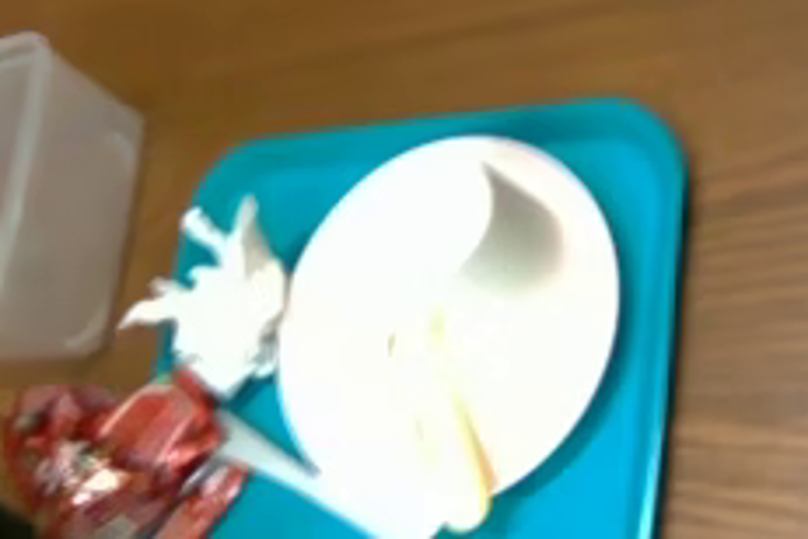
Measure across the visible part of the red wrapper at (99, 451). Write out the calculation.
Physical size ≈ 12.4 cm
Endpoints: (19, 403), (216, 523)
Apparent size = √((216 - 19)² + (523 - 403)²) = 231 px
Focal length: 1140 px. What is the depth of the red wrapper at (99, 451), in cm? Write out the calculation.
Depth = focal length × physical size / apparent size = 1140 × 12.4 / 231 = 61.2 cm
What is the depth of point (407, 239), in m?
0.482
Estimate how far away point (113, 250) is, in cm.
71.7
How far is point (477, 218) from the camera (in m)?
0.467
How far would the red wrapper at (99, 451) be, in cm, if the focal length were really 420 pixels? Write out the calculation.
Depth = focal length × physical size / apparent size = 420 × 12.4 / 231 = 22.5 cm
